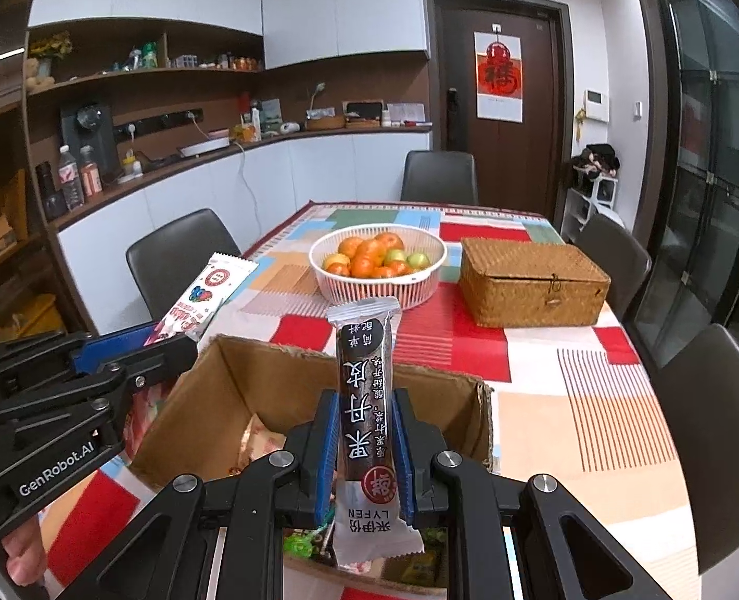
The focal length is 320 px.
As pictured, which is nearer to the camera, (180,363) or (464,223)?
(180,363)

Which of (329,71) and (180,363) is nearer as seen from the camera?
(180,363)

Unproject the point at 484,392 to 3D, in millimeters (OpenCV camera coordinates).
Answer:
(78, 62, 200)

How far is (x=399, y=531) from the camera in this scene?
0.298ft

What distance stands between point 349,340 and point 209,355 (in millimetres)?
190

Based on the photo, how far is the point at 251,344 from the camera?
0.255m

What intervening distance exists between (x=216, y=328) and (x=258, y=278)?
0.183m

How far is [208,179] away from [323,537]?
1422 mm

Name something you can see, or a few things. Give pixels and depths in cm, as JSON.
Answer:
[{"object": "dark brown fruit-leather bar", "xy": [367, 401], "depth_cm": 10.7}, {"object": "box", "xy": [255, 370], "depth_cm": 26.9}]

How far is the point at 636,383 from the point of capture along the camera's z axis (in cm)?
35.0

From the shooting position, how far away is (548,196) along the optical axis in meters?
2.049

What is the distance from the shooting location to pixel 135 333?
13.6cm

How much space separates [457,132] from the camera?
201.1 cm

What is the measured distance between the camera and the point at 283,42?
1.464 m

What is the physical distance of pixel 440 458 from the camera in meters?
0.075

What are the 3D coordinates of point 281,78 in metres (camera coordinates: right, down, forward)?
(-0.621, -1.602, 1.842)

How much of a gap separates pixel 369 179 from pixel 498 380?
1.722 metres
